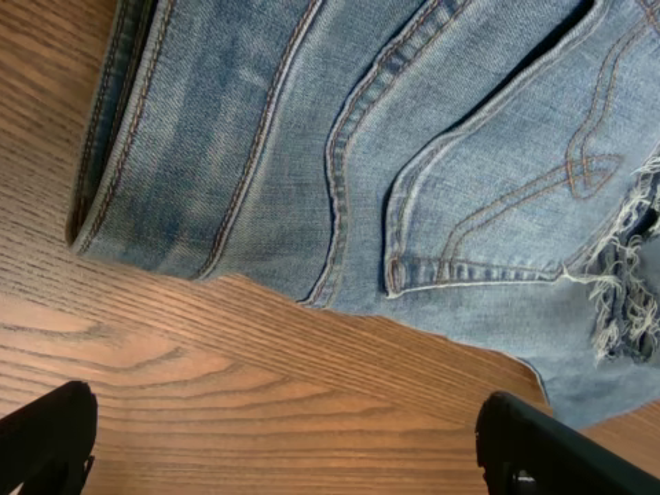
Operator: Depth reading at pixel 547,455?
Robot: ~75 mm.
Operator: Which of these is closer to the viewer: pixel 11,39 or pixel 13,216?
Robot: Pixel 11,39.
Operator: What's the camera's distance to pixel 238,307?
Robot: ~209 mm.
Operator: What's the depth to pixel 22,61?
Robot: ~137 mm.
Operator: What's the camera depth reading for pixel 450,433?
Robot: ~314 mm.
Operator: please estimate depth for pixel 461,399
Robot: ~301 mm.
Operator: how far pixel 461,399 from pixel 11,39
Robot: ~302 mm.
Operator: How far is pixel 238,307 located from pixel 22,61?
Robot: ~128 mm.
